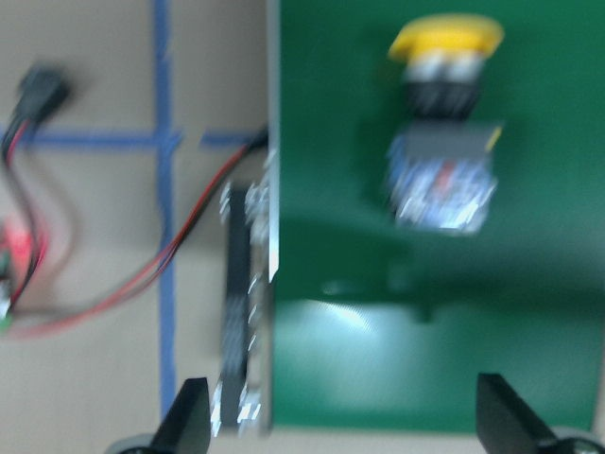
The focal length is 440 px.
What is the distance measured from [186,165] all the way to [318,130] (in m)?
0.108

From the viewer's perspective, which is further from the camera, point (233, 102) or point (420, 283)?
point (233, 102)

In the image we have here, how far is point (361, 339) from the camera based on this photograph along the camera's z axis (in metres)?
0.195

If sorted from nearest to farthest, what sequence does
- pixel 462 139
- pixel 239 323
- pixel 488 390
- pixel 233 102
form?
pixel 488 390 < pixel 462 139 < pixel 239 323 < pixel 233 102

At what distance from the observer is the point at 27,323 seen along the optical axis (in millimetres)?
271

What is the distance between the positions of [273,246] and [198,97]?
0.117 m

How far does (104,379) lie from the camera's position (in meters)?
0.276

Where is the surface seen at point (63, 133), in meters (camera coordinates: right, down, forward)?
(-0.142, -0.056, 0.258)

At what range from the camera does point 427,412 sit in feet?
0.654

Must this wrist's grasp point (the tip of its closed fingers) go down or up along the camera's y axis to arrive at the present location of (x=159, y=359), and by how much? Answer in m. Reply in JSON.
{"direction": "down", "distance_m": 0.025}

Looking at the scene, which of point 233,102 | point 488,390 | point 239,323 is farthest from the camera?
point 233,102

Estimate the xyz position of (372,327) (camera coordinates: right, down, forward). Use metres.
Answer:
(0.030, 0.044, 0.194)

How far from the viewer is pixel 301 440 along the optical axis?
0.281 m

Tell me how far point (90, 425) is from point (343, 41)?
273 mm

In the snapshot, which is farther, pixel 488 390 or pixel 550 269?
pixel 550 269

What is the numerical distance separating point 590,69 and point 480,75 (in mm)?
46

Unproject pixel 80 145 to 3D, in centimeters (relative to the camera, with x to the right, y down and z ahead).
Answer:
(-13.3, -4.9, 25.9)

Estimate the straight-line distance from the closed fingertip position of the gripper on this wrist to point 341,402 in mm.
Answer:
44

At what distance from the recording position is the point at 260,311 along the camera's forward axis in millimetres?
203

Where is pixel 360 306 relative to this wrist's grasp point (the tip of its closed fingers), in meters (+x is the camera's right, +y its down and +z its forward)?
(0.012, -0.023, 0.033)

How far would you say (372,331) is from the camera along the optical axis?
19.5 centimetres

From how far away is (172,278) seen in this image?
0.269m

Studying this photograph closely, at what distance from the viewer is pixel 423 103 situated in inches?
7.13

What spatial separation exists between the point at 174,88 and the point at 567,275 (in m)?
0.226

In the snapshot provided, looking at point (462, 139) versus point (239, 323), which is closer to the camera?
point (462, 139)

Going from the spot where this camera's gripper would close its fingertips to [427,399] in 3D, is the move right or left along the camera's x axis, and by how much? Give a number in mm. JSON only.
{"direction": "right", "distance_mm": 43}

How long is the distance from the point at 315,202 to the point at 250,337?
0.073 metres
